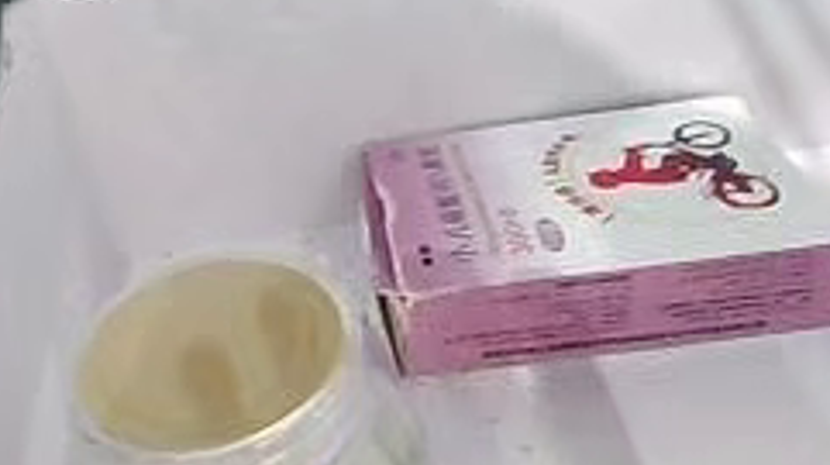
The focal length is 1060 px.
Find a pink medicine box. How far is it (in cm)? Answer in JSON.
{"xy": [600, 239], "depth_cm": 25.7}
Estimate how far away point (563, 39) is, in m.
0.297
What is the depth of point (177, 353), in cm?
14.6
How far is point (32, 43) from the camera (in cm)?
28.4
